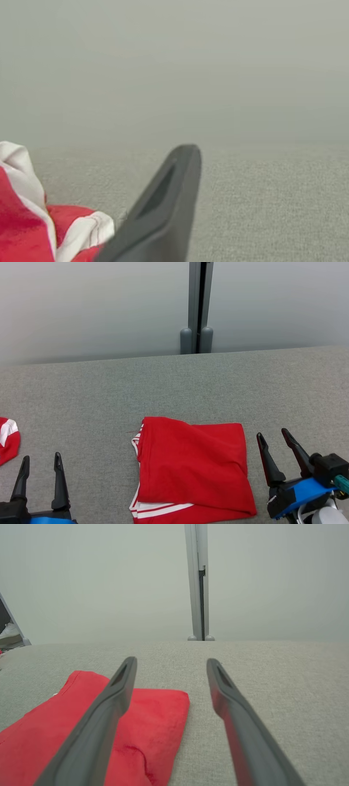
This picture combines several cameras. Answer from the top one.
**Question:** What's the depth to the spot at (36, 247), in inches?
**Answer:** I'd estimate 12.1 inches.

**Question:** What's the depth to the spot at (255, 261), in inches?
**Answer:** I'd estimate 11.3 inches.

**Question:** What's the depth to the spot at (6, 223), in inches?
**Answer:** I'd estimate 12.3 inches.

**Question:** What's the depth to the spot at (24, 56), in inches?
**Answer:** I'd estimate 33.1 inches.

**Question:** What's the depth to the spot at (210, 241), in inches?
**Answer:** I'd estimate 12.4 inches.

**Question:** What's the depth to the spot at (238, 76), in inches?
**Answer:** I'd estimate 28.7 inches.

